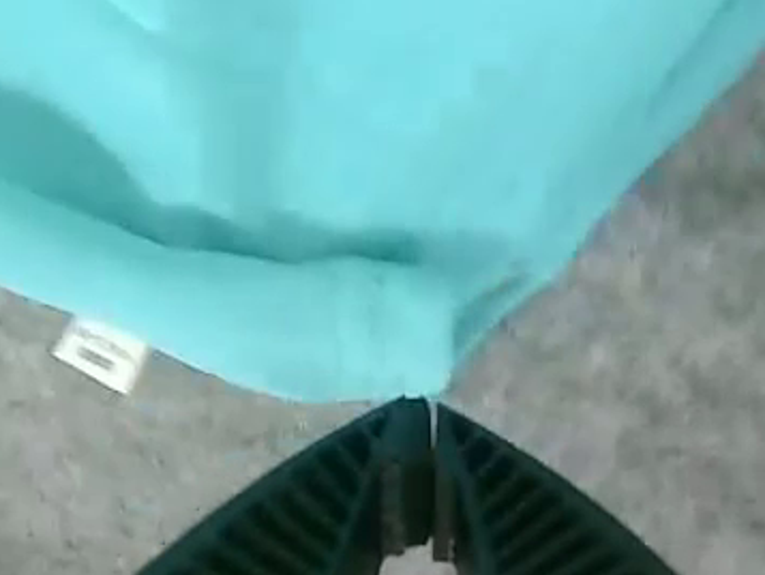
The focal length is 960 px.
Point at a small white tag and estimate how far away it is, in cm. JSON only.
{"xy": [101, 355], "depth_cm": 18.8}
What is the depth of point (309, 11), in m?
0.143
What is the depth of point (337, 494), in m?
0.111
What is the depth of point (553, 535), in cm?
10.4
